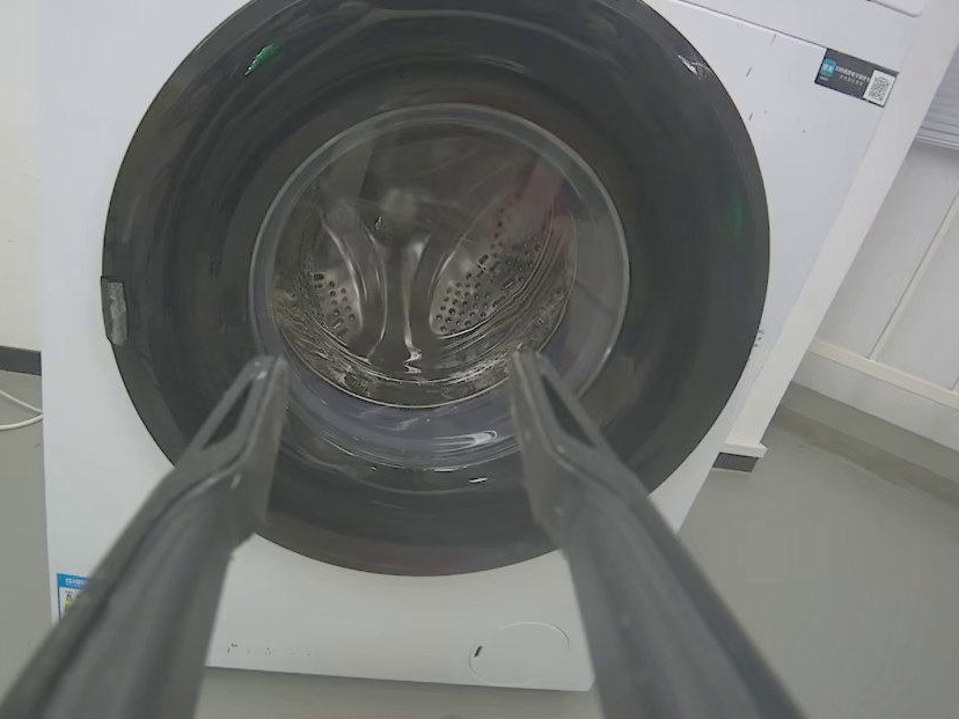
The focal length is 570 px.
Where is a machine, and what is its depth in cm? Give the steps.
Position in the image: (430, 156)
Edges: (44, 312), (787, 312)
Apparent span = 787 - 44 = 743 px
Actual span: about 59.9 cm
Depth = focal length * actual span / apparent span = 570 * 59.9 / 743 = 46.0 cm
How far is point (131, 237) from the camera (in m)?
0.387
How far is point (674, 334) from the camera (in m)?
0.449
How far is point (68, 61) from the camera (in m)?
0.366
